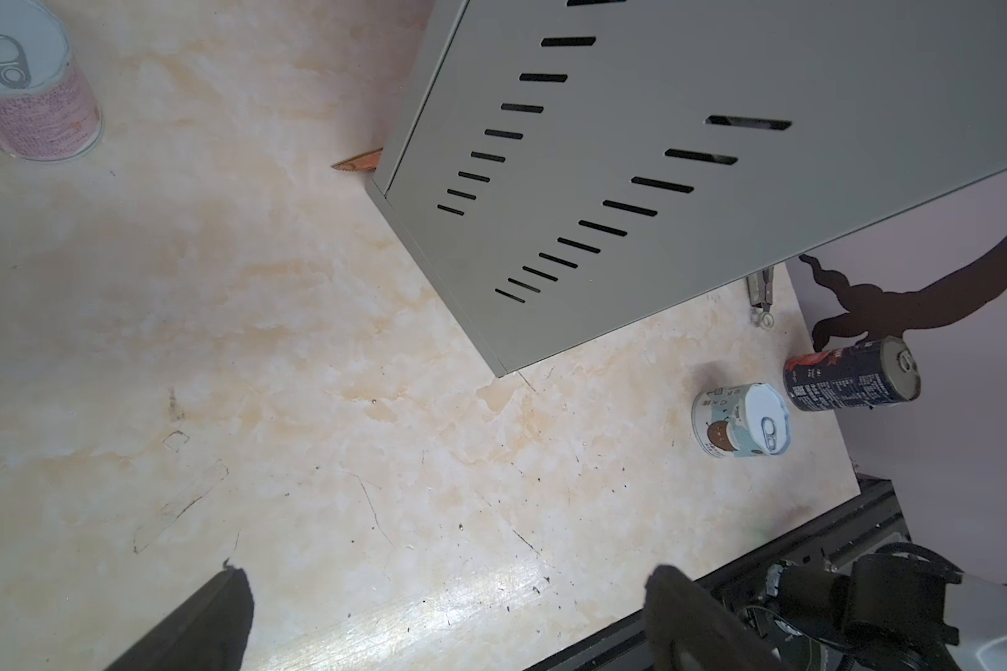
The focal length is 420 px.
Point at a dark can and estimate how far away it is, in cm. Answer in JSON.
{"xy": [859, 375], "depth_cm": 50.2}
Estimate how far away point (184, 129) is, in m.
0.342
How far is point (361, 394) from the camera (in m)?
0.350
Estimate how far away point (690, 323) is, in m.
0.530
